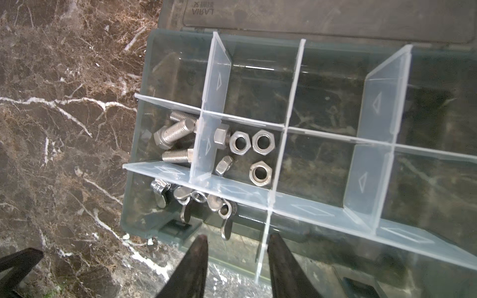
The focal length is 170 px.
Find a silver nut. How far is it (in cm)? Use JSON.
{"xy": [260, 169], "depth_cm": 19.0}
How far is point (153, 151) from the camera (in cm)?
19.9
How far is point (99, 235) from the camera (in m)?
0.24
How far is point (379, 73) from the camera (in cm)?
14.1
